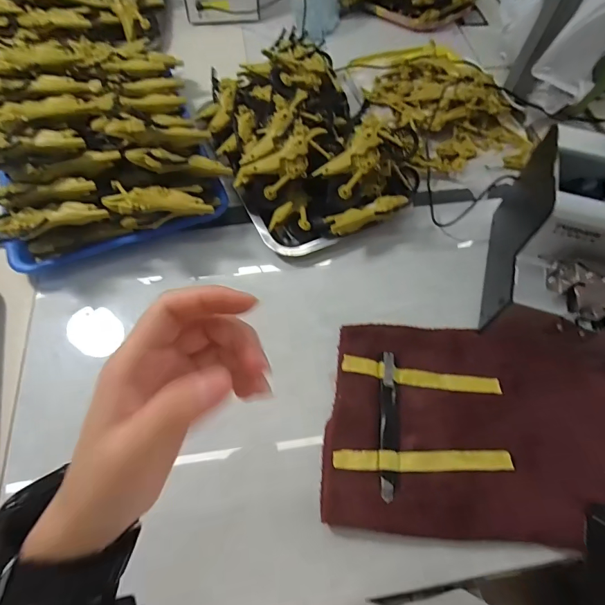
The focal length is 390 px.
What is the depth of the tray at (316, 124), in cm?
49.8
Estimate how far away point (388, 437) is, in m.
0.369
